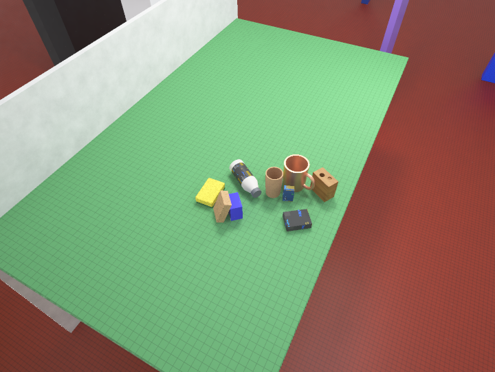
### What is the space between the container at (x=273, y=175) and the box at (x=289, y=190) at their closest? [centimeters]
roughly 0.8 cm

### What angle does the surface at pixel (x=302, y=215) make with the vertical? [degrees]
roughly 90 degrees

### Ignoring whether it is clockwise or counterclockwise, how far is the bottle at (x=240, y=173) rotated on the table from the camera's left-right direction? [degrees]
roughly 61 degrees

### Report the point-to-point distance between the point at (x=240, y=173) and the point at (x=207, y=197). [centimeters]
roughly 12.5 cm

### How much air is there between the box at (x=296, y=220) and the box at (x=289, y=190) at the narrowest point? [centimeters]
roughly 4.6 cm

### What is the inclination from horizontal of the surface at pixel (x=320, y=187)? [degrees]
roughly 90 degrees

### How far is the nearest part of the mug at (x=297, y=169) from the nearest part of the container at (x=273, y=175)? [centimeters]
roughly 1.3 cm

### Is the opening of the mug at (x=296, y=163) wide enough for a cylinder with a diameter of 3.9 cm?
yes

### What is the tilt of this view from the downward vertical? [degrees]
roughly 40 degrees

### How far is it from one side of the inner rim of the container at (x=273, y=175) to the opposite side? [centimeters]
roughly 4.5 cm

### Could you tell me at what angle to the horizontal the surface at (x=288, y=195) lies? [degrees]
roughly 90 degrees

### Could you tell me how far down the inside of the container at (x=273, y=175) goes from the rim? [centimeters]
roughly 8.2 cm

